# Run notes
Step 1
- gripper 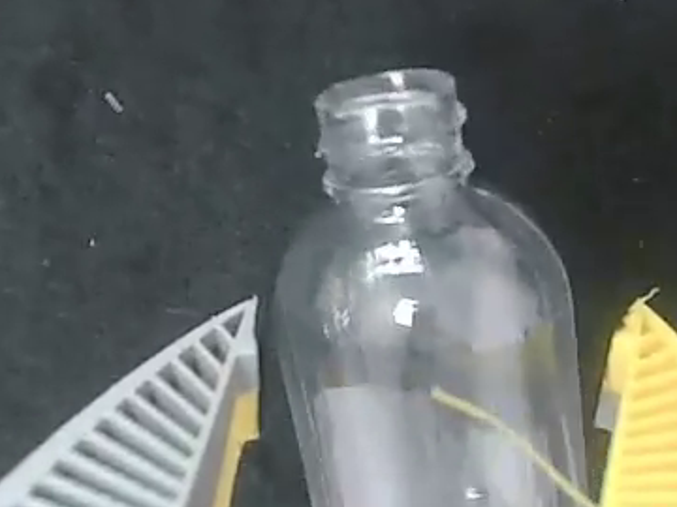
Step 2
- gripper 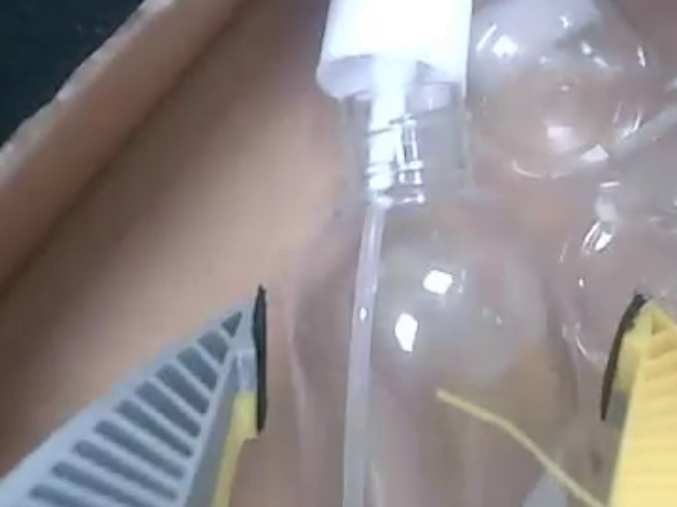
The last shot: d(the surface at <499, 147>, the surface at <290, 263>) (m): 0.044
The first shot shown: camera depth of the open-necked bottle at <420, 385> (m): 0.109
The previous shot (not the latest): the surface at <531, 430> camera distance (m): 0.112
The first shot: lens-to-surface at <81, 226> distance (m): 0.146
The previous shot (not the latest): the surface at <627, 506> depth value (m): 0.091
